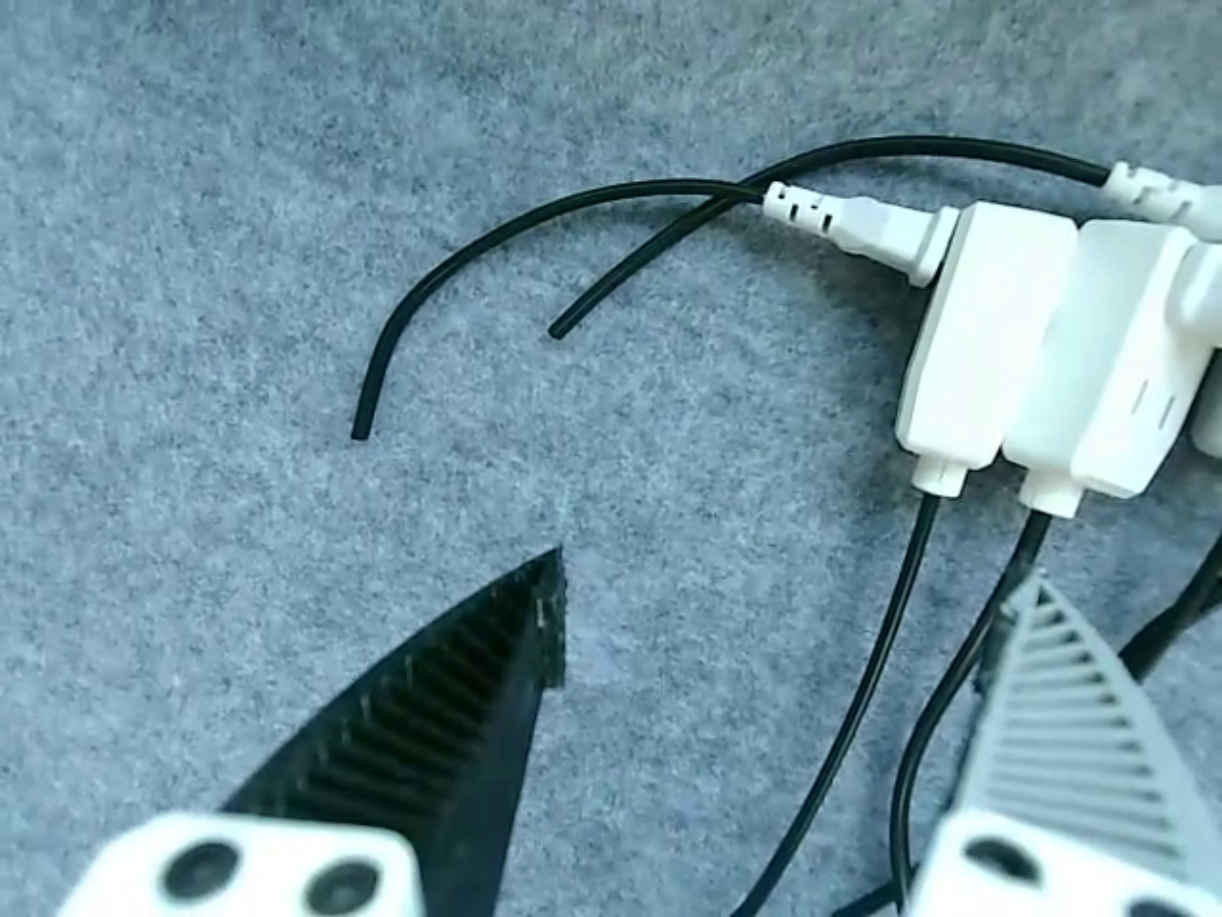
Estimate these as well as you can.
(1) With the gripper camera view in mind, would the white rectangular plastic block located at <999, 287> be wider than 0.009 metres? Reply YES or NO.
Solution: YES.
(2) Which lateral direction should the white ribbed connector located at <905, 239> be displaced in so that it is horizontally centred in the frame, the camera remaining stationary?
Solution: Left.
